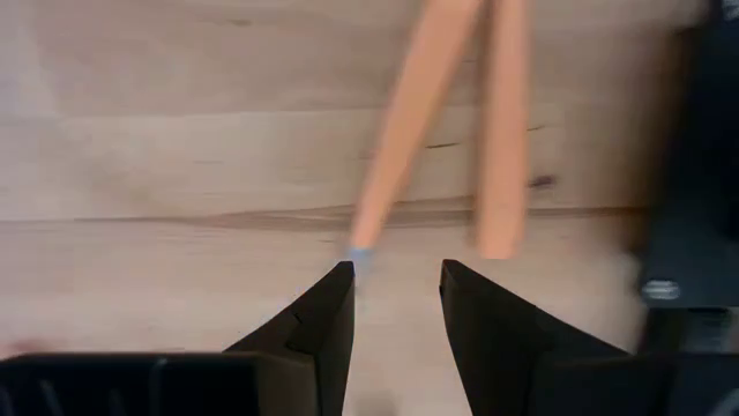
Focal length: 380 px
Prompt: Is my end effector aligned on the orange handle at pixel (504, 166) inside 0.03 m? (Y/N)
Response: N

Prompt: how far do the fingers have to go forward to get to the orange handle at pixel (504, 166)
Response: About 52 mm along the axis.

